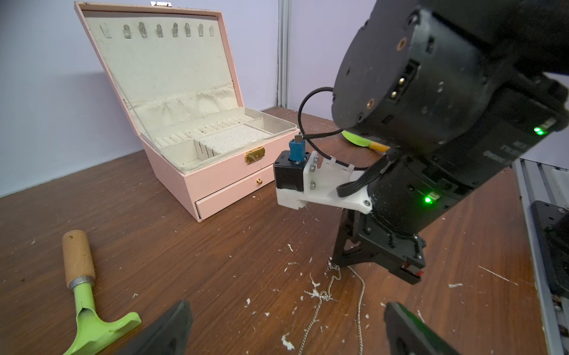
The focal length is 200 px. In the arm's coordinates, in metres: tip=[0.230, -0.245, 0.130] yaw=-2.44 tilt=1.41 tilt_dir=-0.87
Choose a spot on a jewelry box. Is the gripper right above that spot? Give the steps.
Jewelry box: pixel (221, 179)
Going straight down, the gripper lands: below the image
Error right in the image ≈ -0.101 m
Error up in the image ≈ 0.218 m
Image right, in the arm's axes = (cos(yaw), sin(yaw)) = (cos(-2.44), sin(-2.44)) = (-0.764, -0.645)
Image up, in the arm's axes = (-sin(yaw), cos(yaw)) = (0.645, -0.764)
Move = error right × image right + error up × image up = -0.101 × (-0.764, -0.645) + 0.218 × (0.645, -0.764) = (0.218, -0.101) m
Target = tip + move = (0.230, -0.245) + (0.218, -0.101) = (0.448, -0.346) m
Length of the move = √(0.218² + (-0.101)²) = 0.240 m
Lined up (within 0.02 m)? 0.240 ≥ 0.02, so no
